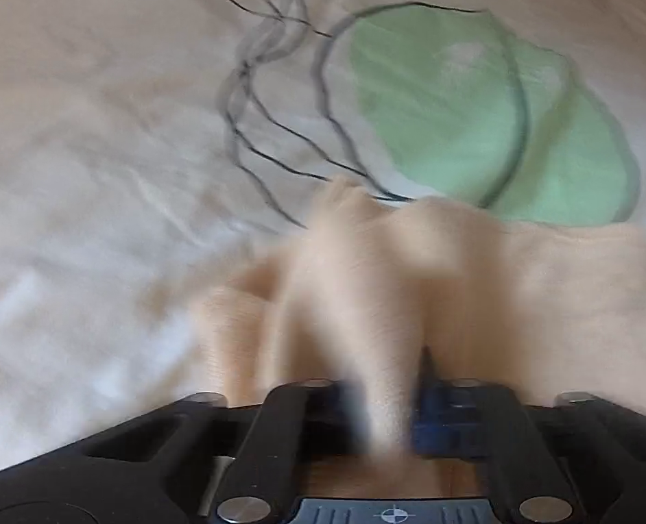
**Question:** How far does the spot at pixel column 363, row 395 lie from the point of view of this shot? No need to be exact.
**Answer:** About 125 millimetres

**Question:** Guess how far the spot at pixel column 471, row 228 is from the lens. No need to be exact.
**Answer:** About 178 millimetres

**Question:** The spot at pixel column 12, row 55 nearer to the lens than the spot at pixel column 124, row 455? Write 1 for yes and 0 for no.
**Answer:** 0

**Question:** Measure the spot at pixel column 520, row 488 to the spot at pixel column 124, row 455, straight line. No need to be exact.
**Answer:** About 66 millimetres

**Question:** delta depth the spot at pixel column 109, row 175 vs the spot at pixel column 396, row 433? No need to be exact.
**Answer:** About 60 millimetres

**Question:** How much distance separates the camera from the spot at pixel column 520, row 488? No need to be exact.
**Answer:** About 64 millimetres

